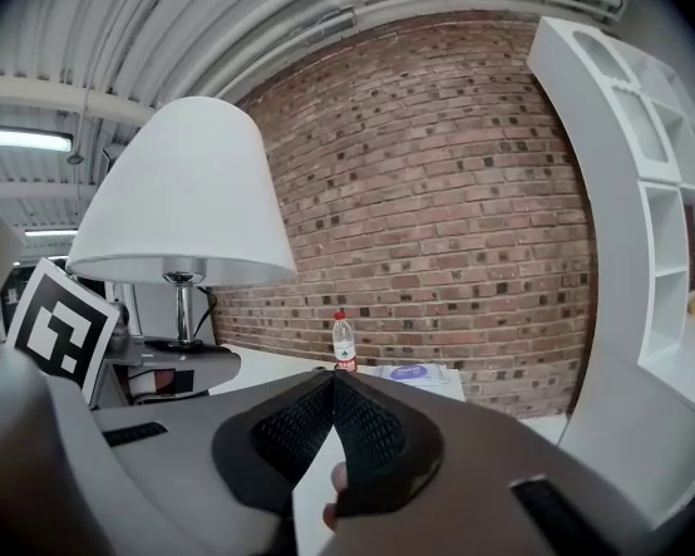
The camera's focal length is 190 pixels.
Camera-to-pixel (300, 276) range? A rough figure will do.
0.90 m.
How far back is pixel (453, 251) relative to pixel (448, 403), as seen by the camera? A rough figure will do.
0.58 m.
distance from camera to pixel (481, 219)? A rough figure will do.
0.60 m.
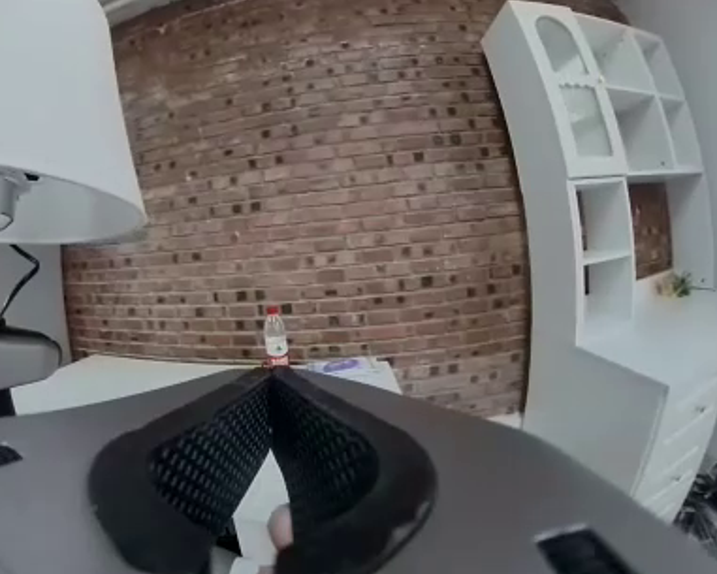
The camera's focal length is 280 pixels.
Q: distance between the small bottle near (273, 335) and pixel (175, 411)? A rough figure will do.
0.78 m.
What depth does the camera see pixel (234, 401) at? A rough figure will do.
0.08 m.
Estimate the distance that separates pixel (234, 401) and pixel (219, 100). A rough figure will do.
1.27 m.
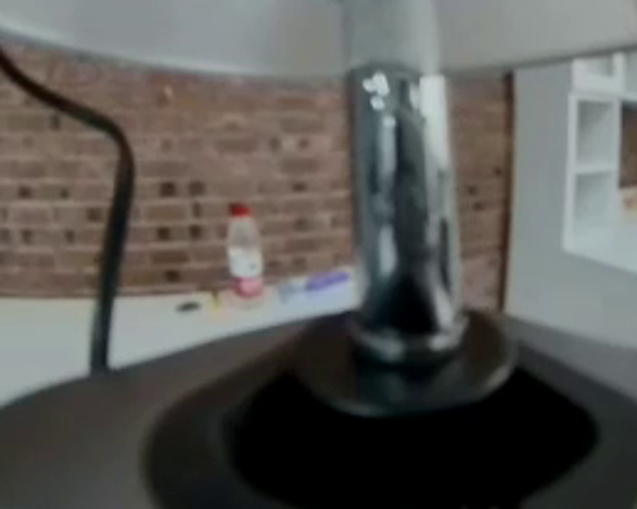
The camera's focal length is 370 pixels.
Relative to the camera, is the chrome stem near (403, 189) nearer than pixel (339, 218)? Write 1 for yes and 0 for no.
1
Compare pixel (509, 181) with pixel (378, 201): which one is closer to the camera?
Pixel (378, 201).
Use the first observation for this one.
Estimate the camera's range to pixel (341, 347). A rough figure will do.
0.54 m.
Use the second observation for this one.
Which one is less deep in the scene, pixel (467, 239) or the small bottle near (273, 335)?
The small bottle near (273, 335).
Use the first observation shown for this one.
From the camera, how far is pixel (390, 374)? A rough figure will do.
0.55 m.
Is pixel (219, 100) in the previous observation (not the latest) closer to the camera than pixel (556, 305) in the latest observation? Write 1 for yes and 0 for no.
1
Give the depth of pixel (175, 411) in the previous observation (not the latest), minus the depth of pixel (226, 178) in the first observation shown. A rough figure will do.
-0.04 m.
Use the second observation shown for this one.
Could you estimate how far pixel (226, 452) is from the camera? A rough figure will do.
0.08 m.
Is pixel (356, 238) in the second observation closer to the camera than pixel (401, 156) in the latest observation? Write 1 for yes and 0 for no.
0
